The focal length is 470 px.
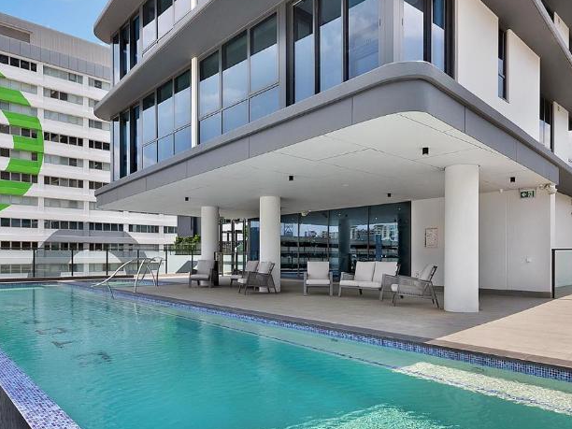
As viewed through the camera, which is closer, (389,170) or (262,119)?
(262,119)

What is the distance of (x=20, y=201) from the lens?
51423mm

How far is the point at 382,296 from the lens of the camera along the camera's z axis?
11.7 metres

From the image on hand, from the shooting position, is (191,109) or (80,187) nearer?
(191,109)

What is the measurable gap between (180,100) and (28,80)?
159ft

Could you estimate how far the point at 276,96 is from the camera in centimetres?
931

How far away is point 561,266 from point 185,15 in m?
12.9

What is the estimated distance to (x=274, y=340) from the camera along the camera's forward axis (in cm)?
752

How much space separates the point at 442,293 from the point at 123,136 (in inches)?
462

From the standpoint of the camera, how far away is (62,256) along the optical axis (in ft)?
70.3

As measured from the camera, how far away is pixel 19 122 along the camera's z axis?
5206cm

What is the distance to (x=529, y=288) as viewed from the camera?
12.6 metres

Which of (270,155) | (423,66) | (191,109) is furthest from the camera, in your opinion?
(191,109)

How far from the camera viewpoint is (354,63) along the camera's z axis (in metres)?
7.70

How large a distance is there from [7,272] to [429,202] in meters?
17.3

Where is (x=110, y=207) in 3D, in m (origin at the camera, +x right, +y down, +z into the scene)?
(-6.55, -0.21, 17.86)

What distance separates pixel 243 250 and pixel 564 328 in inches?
691

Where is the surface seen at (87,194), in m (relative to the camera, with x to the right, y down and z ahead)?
(-23.27, -2.17, 56.16)

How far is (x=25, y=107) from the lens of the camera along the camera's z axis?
5286 cm

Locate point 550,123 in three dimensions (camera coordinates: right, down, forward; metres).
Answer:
(8.02, -2.72, 14.32)

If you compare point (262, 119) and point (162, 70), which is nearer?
point (262, 119)

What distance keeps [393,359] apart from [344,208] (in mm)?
12878

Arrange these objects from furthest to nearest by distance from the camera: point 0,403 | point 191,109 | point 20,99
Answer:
point 20,99 → point 191,109 → point 0,403
